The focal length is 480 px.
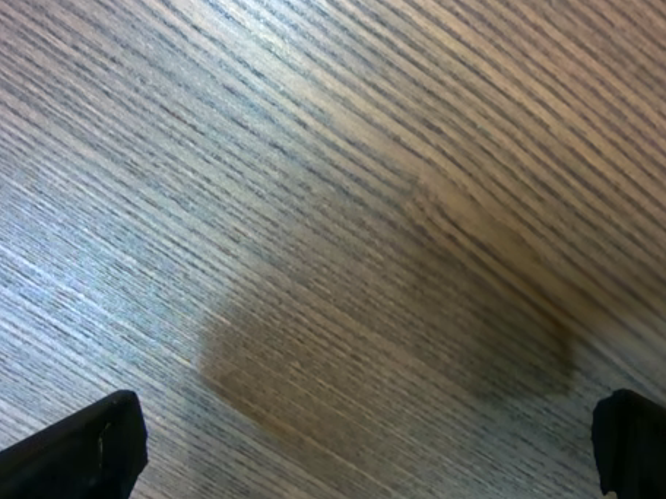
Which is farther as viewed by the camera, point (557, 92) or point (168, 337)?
point (168, 337)

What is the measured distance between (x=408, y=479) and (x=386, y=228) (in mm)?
62

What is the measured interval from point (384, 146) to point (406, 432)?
0.07 m

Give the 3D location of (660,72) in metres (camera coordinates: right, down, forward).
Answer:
(0.067, -0.036, 0.090)

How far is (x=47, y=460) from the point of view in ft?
0.23

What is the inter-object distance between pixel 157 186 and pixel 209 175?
1.3cm

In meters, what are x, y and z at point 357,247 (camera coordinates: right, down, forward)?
(0.006, 0.000, 0.106)

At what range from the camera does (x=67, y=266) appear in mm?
118

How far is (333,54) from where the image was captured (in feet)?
0.33

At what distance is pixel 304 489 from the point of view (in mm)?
119

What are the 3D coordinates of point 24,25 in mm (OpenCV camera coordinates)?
(-67, -49, 110)

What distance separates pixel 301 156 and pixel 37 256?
6.8cm

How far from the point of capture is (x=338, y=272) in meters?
0.11

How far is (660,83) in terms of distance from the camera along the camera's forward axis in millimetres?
91

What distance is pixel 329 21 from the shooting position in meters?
0.10

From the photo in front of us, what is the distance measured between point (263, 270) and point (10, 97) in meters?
0.07

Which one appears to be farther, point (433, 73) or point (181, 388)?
point (181, 388)

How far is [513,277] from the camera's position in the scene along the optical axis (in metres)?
0.10

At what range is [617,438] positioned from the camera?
3.39 inches

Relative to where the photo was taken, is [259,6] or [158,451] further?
[158,451]

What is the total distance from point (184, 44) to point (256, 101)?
0.064ft
